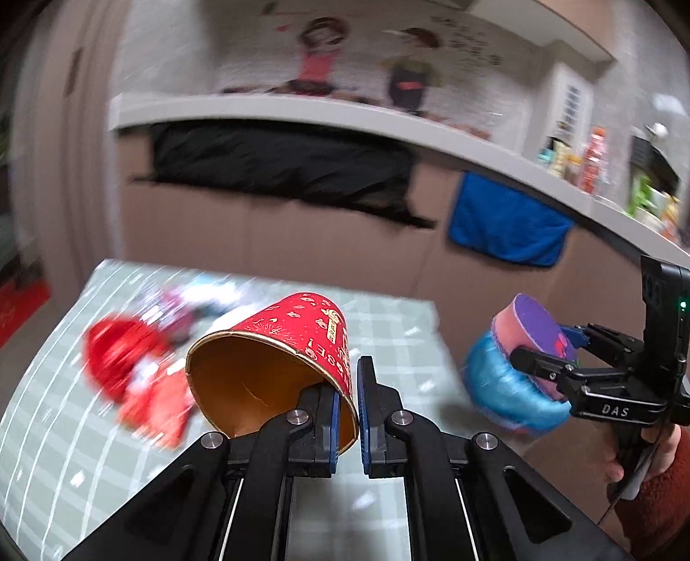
true distance the spot at (x=562, y=142) to the spot at (x=358, y=54): 34 in.
distance camera to the spot at (x=382, y=170): 22 in.
estimated depth of the spot at (x=358, y=54): 33 in.
spatial distance the spot at (x=198, y=372) to the spot at (x=357, y=490): 8 in.
depth to the spot at (x=554, y=264): 24 in.
